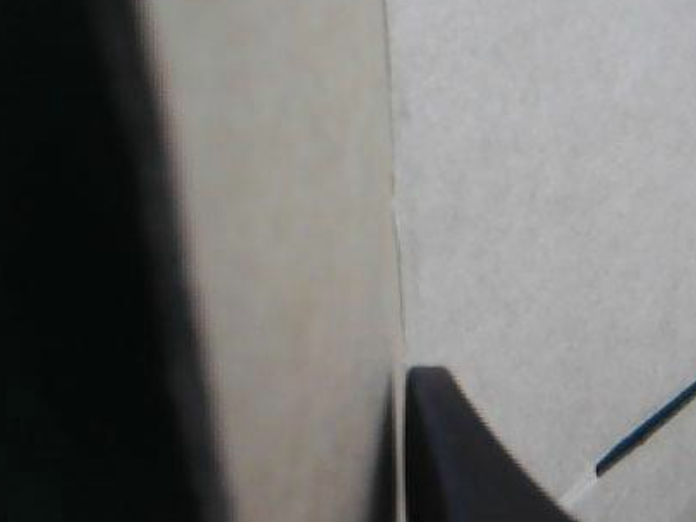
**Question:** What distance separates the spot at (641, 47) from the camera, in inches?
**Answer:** 7.1 inches.

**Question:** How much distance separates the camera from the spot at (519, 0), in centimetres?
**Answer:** 15.2 centimetres.

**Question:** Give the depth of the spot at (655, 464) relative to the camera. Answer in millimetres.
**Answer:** 240 millimetres.

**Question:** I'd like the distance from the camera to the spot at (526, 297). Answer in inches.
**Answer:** 7.1 inches.

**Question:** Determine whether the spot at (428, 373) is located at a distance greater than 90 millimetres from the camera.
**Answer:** Yep.

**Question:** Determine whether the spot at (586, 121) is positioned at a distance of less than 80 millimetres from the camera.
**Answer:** Nope.

